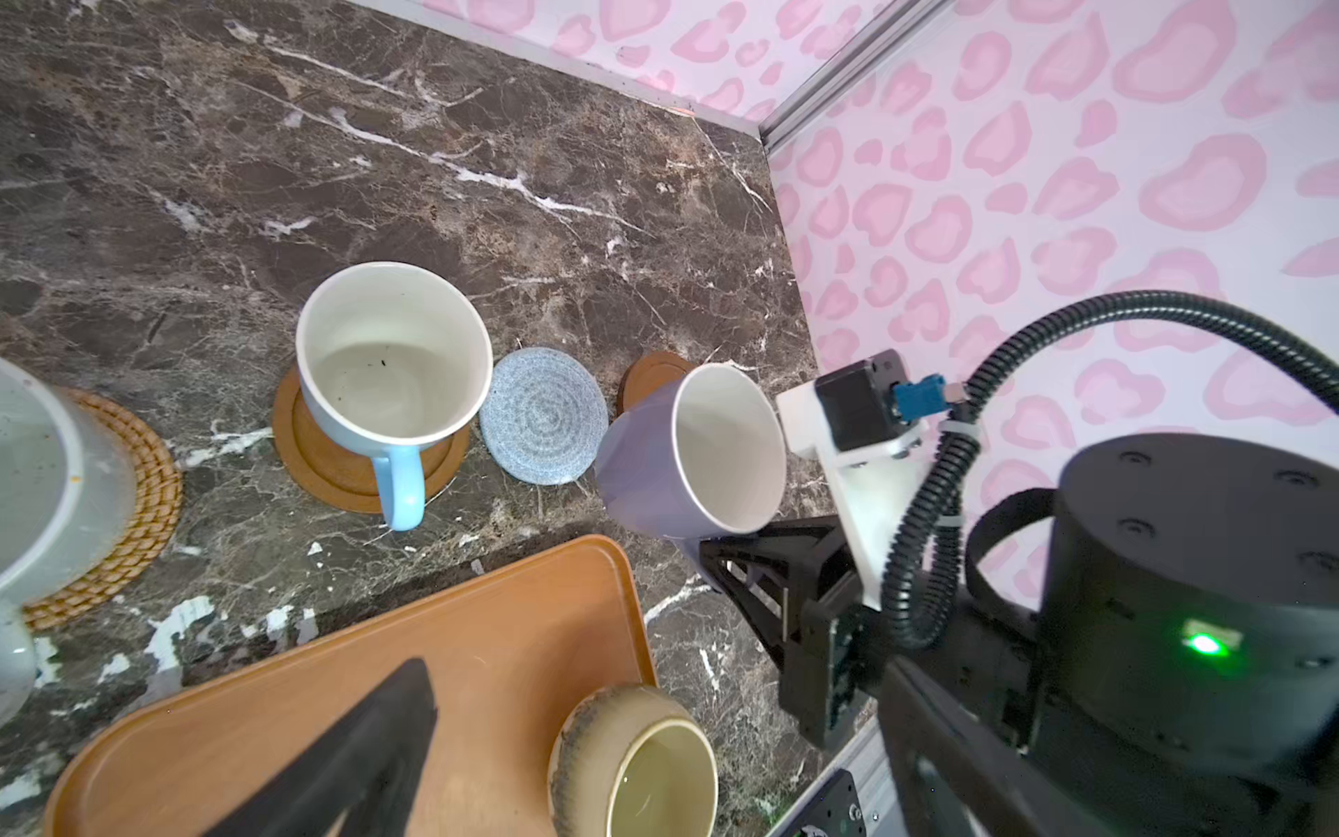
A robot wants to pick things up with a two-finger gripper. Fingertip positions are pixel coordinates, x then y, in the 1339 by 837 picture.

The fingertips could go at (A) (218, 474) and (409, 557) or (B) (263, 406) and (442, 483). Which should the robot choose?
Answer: B

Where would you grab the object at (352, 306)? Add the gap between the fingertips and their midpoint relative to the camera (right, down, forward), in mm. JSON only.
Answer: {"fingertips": [[287, 388], [433, 458]], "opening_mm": 90, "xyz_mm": [-184, 5, 300]}

